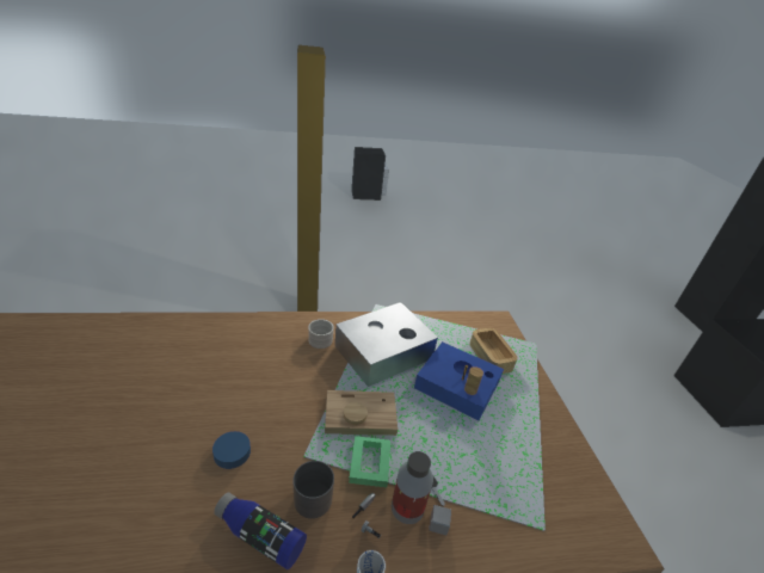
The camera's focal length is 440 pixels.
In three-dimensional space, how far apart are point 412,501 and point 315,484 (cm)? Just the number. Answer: 14.9
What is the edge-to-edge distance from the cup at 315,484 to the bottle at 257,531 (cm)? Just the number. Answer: 2.6
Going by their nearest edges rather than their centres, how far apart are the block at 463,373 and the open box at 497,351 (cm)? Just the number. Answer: 1.2
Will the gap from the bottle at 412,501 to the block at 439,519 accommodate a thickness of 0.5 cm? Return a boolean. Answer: true
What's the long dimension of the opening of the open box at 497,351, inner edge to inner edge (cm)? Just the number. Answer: 8.3
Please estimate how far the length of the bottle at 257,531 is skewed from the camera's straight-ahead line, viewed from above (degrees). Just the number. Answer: 67
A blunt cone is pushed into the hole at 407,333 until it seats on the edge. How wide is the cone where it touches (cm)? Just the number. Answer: 3.5
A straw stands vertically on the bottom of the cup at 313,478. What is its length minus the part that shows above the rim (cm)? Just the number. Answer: 5.0
